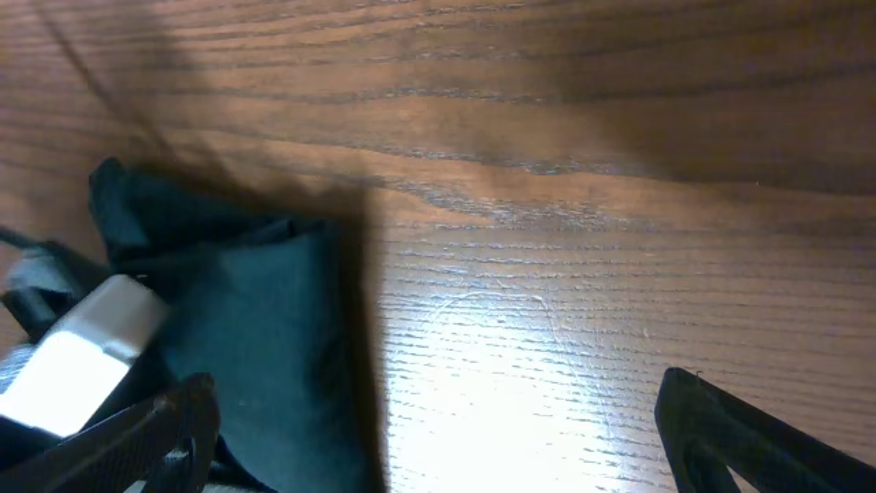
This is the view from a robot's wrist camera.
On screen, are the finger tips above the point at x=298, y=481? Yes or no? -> Yes.
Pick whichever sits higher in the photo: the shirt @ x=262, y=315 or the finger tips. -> In the photo, the shirt @ x=262, y=315 appears higher than the finger tips.
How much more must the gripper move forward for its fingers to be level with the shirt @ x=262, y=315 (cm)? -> 8.2 cm from the fingertips.
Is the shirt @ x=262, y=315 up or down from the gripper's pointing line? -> It's down.
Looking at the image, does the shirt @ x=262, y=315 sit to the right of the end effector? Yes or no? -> no
